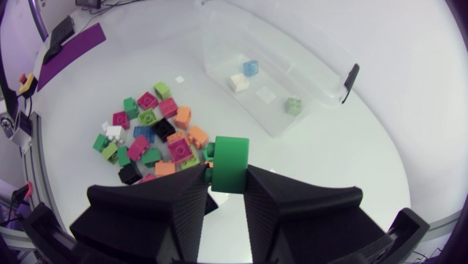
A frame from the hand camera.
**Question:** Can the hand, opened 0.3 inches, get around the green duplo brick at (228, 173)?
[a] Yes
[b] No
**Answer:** [b]

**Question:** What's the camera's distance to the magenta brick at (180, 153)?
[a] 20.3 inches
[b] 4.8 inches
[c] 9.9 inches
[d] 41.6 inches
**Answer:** [c]

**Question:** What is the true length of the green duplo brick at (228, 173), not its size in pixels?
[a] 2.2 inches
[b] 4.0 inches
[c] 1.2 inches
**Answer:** [c]

